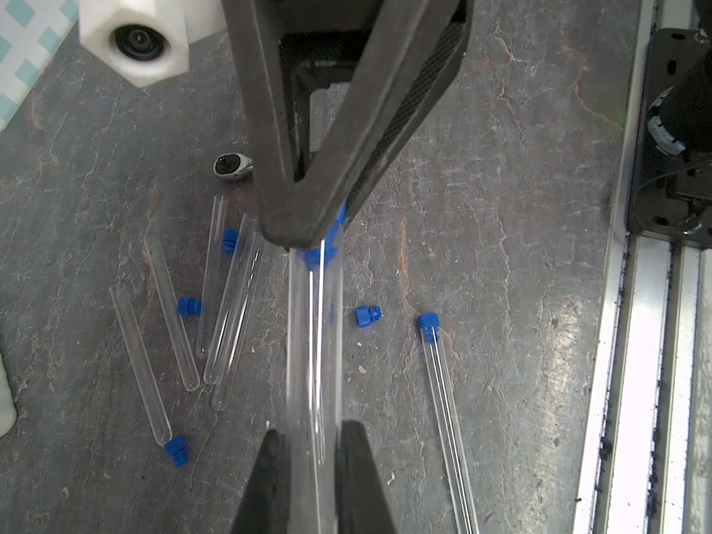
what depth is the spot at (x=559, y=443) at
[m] 0.287 m.
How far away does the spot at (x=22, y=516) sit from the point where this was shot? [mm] 293 mm.
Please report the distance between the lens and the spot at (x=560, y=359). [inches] 11.9 in.
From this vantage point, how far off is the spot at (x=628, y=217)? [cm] 33.0 cm.
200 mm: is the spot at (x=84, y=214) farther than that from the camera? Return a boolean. True
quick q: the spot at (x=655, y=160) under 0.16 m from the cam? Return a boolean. False
